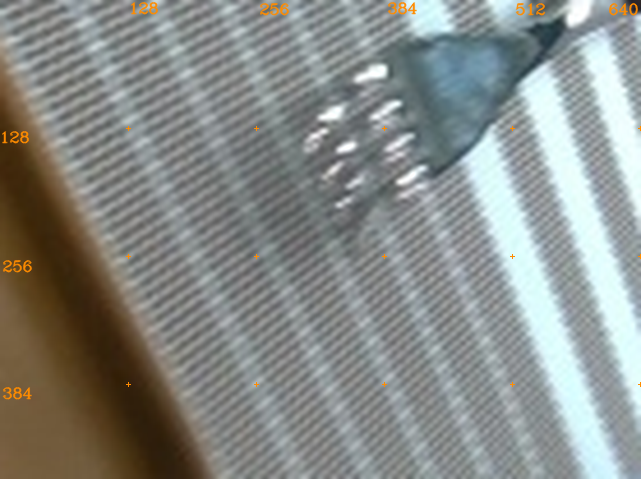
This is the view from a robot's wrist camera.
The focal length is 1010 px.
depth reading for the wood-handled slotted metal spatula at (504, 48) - 19 centimeters
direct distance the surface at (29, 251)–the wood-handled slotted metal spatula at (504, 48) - 10 centimeters
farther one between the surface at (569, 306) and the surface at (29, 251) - the surface at (569, 306)
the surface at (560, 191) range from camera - 21 centimeters
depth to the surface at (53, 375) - 13 centimeters
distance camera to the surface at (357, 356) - 17 centimeters
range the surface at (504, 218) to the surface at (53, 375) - 10 centimeters
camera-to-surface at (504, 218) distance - 20 centimeters
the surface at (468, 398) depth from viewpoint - 19 centimeters
